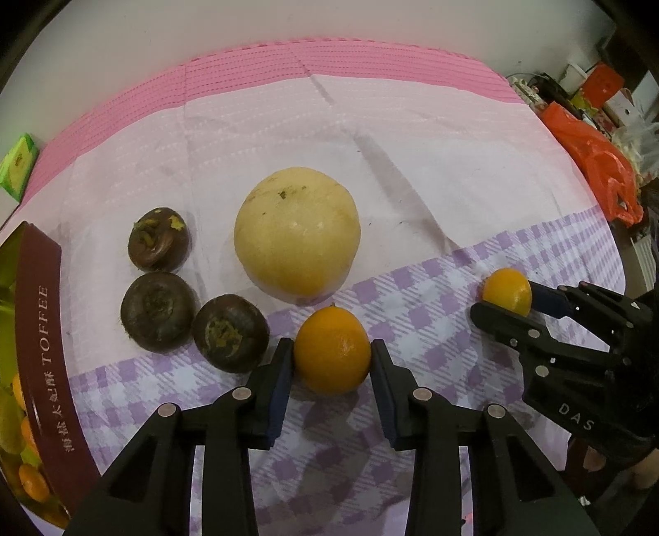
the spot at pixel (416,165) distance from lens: 18.5cm
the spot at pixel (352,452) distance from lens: 10.8cm
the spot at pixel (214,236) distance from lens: 14.4cm
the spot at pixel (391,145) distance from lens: 18.9cm
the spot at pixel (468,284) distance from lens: 15.0cm
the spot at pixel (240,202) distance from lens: 15.4cm
